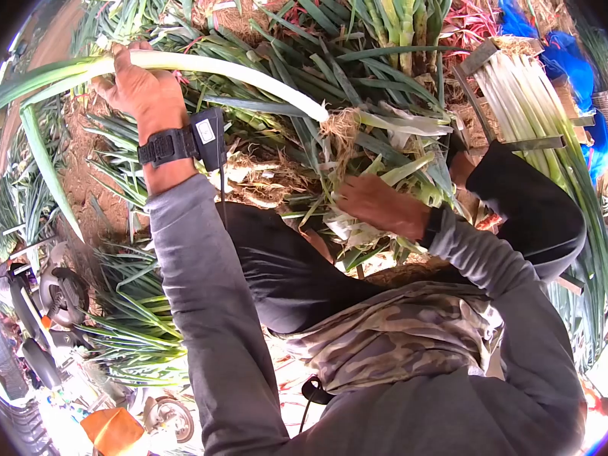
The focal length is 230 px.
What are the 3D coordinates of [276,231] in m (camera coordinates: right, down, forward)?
(-0.044, 0.005, 0.377)

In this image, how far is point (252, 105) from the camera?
1.826 feet

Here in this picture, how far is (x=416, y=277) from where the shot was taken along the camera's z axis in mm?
450

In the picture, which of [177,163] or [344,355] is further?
[344,355]

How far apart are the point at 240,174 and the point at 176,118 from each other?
0.415 m

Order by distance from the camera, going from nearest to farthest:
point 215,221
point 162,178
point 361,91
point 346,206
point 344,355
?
point 162,178 → point 215,221 → point 344,355 → point 346,206 → point 361,91

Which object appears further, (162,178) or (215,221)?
(215,221)

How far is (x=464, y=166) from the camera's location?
1.815 feet

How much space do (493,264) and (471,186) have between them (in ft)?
1.175

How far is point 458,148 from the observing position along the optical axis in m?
0.560

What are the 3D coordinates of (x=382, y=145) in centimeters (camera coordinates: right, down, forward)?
(19.4, -20.5, 53.2)

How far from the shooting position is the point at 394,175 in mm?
501

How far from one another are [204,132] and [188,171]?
0.047 metres

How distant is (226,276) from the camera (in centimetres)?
26.4

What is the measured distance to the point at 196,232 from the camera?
9.44 inches

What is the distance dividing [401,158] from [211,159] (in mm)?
458

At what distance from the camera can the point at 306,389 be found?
36.3 centimetres

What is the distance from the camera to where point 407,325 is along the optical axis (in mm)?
306

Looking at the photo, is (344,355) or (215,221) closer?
(215,221)

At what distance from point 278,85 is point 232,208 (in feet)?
0.676

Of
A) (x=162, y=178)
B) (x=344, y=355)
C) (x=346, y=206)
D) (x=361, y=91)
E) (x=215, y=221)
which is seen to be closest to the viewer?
(x=162, y=178)

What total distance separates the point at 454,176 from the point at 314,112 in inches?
18.99

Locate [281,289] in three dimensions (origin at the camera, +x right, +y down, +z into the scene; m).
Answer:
(-0.034, 0.091, 0.339)
